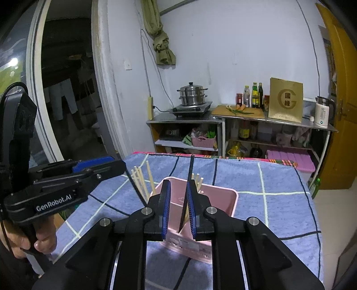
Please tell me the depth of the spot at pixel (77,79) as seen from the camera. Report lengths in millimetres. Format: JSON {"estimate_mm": 2056}
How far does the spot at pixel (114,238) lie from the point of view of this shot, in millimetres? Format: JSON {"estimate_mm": 60}
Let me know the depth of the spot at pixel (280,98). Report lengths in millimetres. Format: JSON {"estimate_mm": 736}
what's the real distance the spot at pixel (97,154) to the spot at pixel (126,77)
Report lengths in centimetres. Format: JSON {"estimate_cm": 190.1}
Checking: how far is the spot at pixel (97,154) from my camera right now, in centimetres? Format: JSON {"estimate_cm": 239.1}
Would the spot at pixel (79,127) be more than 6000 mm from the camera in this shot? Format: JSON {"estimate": false}
